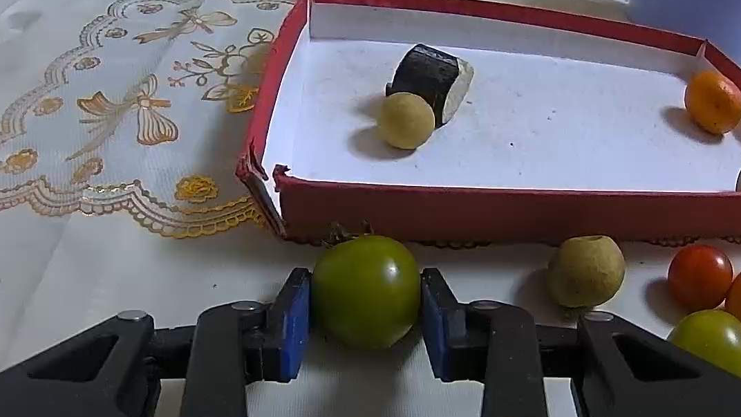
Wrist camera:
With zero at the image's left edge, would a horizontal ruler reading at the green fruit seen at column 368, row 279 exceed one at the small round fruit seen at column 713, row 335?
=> No.
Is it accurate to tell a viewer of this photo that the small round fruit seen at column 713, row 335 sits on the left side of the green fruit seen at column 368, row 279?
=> No.
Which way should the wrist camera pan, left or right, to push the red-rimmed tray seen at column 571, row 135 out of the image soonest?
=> Left.
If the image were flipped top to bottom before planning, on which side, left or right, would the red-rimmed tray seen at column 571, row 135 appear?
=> Right.
